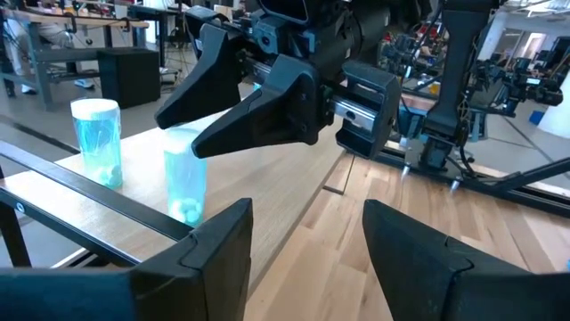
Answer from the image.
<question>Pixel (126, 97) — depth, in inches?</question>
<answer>approximately 116.4 in</answer>
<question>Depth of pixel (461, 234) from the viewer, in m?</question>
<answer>approximately 0.482 m</answer>
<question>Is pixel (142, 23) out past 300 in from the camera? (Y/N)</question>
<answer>N</answer>
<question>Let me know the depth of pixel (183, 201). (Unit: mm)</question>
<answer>approximately 185 mm</answer>
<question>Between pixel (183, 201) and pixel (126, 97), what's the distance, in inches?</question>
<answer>approximately 128.8 in</answer>
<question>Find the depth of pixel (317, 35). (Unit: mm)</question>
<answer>approximately 179 mm</answer>
